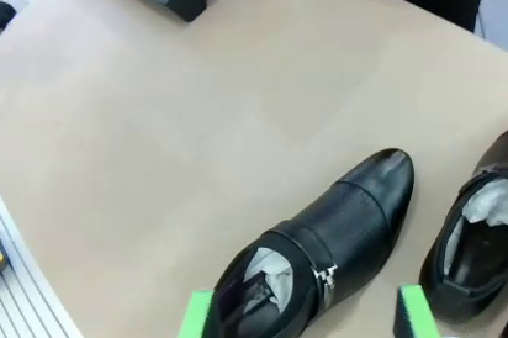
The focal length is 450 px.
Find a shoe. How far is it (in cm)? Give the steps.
Pixel: (318, 257)
Edges: (282, 222), (344, 298)
Size in the image = sqrt((344 - 282)^2 + (298 - 222)^2) = 98 px
Physical size ≈ 8.8 cm
Depth = focal length * physical size / size in the image = 450 * 8.8 / 98 = 40.4 cm
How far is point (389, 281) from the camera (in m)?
0.43
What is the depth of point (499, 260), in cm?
34.7
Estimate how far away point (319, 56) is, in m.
0.56
